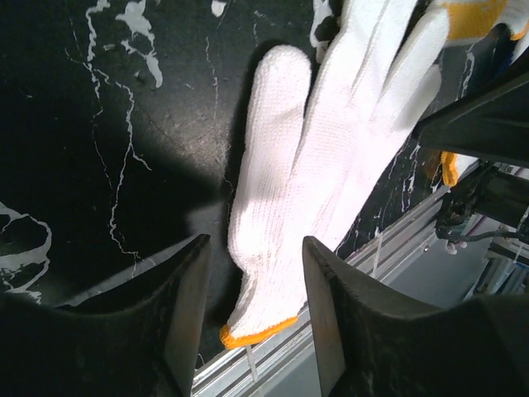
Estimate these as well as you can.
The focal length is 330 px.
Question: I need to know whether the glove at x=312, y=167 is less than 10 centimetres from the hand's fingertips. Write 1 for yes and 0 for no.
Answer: 1

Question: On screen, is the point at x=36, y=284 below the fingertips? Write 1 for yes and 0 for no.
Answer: 1

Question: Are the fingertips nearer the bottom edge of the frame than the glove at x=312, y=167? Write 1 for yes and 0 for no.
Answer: 1

